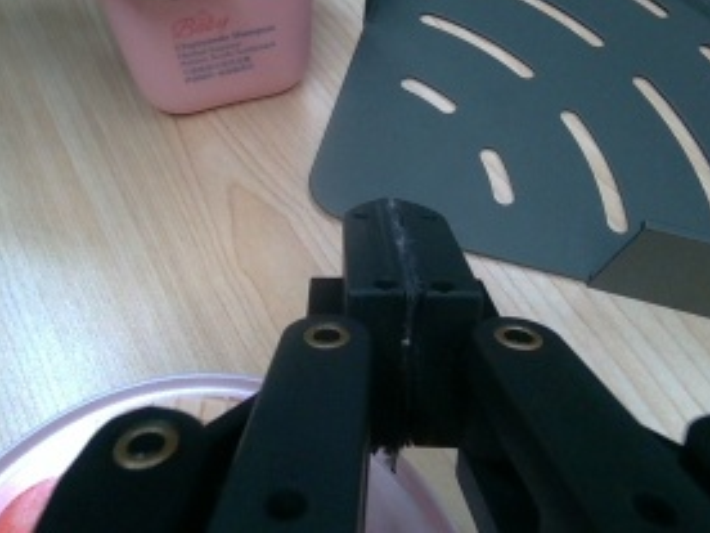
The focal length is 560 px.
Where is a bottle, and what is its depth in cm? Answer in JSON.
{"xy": [214, 37], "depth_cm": 18.8}
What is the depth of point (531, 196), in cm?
20.4
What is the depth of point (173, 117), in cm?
22.0
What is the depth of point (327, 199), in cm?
20.1
